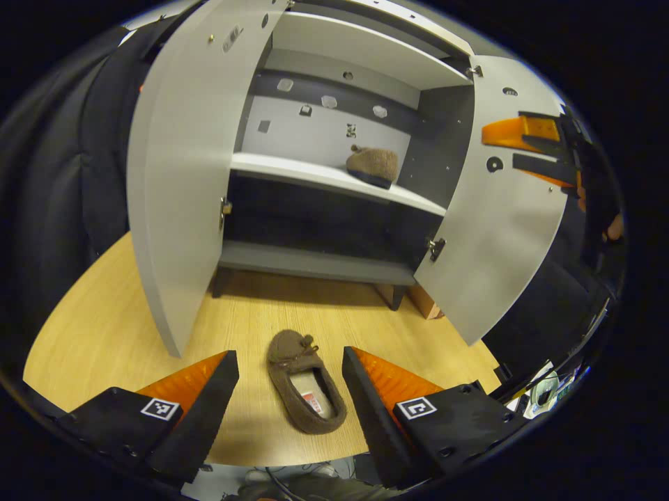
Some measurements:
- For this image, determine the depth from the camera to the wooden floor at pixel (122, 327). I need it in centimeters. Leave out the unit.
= 25.0
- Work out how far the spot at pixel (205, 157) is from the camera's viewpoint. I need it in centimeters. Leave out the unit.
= 18.7
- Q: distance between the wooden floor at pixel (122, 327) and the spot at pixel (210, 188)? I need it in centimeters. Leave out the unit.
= 34.9
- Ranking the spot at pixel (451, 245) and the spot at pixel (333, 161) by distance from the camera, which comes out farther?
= spot at pixel (333, 161)
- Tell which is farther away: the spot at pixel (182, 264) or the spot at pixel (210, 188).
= spot at pixel (210, 188)
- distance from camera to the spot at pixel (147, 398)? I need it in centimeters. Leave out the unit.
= 5.0
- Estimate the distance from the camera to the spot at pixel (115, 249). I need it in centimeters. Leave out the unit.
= 41.3
